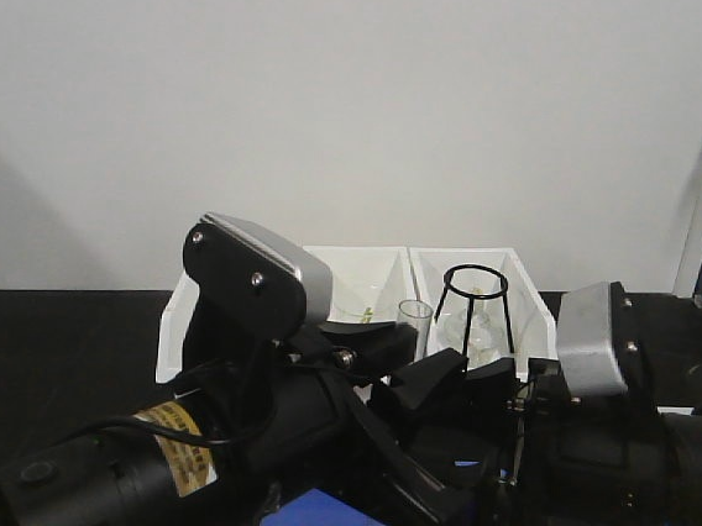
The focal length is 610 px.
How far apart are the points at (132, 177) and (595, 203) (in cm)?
70.9
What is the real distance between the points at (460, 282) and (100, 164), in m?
0.57
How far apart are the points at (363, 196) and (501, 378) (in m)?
0.60
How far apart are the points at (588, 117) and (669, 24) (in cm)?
15.7
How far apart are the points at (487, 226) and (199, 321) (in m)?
0.75
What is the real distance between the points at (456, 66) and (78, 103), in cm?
54.6
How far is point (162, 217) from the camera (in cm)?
94.6
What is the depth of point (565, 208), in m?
0.94
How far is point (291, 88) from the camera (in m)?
0.86
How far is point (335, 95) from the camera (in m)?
0.87
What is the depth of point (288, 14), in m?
0.83
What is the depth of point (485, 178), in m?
0.91
